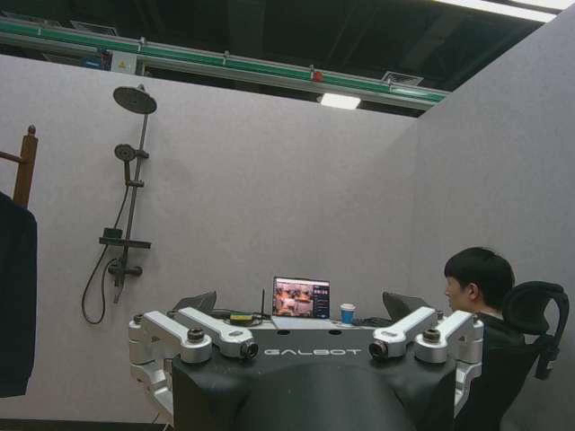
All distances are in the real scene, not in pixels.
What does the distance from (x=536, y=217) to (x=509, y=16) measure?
114.75 inches

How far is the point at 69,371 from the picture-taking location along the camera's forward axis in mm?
2009

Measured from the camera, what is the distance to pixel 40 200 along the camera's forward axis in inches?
81.52

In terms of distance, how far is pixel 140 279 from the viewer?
2110 millimetres

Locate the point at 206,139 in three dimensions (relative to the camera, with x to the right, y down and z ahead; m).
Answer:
(-0.496, -0.499, 2.243)

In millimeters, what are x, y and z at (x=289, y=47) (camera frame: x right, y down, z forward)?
(81, -2384, 4886)

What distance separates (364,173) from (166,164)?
1285mm

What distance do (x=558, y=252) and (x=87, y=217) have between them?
2.330 meters

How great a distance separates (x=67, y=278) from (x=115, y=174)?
26.59 inches

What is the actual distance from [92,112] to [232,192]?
39.11 inches

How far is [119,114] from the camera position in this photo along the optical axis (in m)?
2.182

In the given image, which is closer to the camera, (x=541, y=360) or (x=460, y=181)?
(x=541, y=360)

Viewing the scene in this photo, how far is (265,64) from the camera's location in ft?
13.194

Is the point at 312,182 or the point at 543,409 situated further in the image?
the point at 312,182

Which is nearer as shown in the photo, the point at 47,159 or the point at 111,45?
the point at 47,159

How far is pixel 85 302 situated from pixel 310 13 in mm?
3967

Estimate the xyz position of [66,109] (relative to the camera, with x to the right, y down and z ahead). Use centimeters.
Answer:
(-133.8, -66.8, 214.0)

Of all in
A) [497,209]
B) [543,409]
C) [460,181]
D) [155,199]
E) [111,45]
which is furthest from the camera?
[111,45]

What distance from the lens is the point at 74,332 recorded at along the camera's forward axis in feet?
6.659

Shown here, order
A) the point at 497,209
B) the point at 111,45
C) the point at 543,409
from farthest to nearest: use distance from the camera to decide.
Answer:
the point at 111,45 → the point at 497,209 → the point at 543,409

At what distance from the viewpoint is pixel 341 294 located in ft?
7.445

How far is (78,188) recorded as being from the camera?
2108mm

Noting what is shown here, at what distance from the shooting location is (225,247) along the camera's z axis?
7.209 feet
